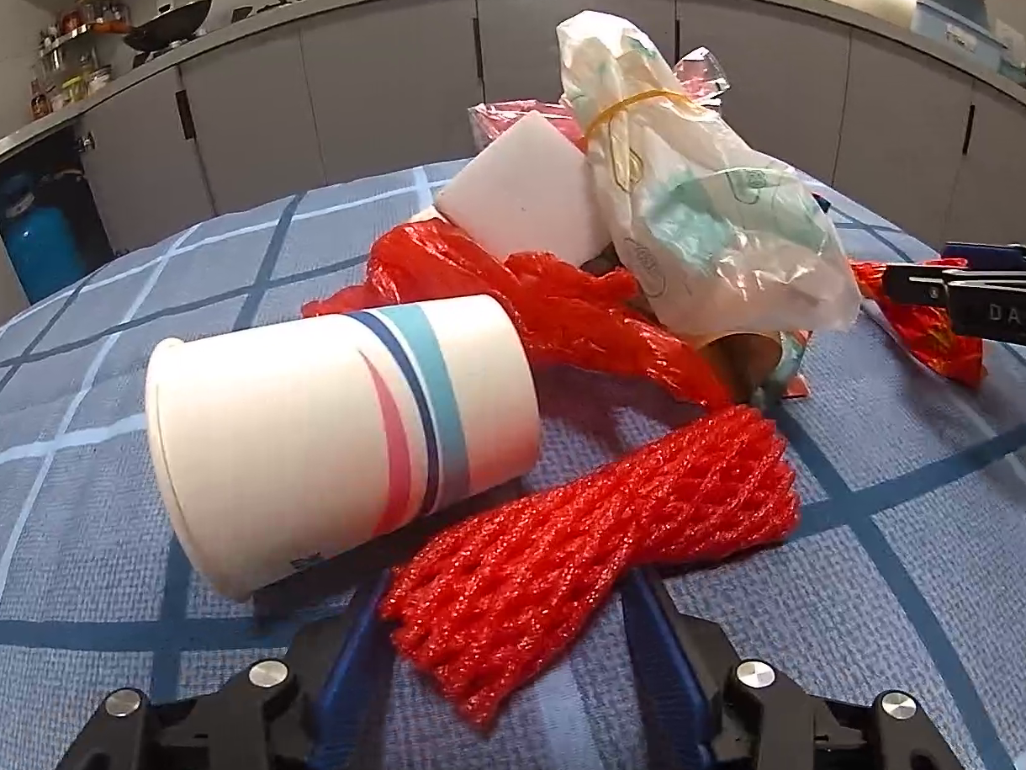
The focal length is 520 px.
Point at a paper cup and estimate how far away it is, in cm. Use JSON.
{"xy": [304, 438], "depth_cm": 10.2}
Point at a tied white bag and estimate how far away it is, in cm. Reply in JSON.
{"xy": [724, 241], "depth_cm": 12.9}
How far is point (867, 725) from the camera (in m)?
0.061
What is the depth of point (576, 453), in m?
0.160
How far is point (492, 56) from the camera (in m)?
0.910
